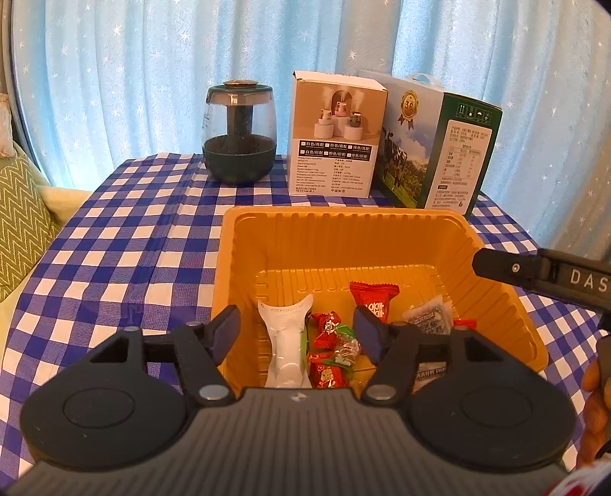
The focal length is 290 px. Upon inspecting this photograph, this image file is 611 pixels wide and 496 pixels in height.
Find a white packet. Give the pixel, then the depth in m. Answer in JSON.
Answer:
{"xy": [286, 336], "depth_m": 0.219}

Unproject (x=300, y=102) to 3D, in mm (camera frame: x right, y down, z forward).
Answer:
(3, -194, 367)

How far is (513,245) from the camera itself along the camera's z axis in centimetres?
38.4

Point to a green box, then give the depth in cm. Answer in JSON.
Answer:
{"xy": [451, 153], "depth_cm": 34.1}

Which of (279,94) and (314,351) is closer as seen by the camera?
(314,351)

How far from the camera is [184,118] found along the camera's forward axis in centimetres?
70.5

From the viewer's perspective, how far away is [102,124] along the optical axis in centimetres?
71.8

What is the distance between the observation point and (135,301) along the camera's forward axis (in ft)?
0.837

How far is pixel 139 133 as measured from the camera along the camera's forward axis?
744 mm

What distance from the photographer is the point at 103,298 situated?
25.1 centimetres

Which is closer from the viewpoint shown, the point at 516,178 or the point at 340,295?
the point at 340,295

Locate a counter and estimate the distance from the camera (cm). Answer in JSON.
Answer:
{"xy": [134, 237], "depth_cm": 33.4}

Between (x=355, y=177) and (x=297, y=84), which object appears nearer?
(x=297, y=84)

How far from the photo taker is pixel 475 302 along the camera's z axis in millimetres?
257

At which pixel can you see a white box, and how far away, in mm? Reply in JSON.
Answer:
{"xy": [336, 137], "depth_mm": 399}

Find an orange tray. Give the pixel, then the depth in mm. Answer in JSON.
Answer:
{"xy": [344, 244], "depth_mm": 302}

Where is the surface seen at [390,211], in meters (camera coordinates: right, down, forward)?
(0.099, -0.032, 0.295)

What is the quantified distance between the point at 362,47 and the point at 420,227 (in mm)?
421

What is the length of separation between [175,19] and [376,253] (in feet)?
2.443

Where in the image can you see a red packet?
(372,301)

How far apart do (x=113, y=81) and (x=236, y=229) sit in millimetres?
758

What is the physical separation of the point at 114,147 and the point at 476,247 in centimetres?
98.3

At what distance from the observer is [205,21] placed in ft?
1.704
